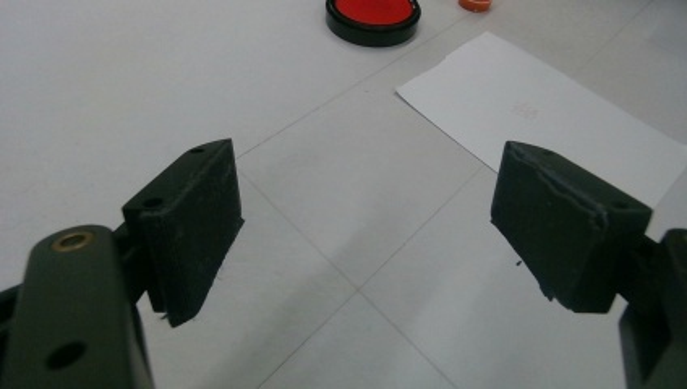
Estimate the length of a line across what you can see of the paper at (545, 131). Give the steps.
Physical size ≈ 14.6 cm
Edge pixels: (437, 67), (658, 199)
Apparent size = √((658 − 437)² + (199 − 67)²) = 257 px
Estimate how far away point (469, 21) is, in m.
0.272
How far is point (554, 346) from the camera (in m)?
0.142
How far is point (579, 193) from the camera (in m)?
0.074
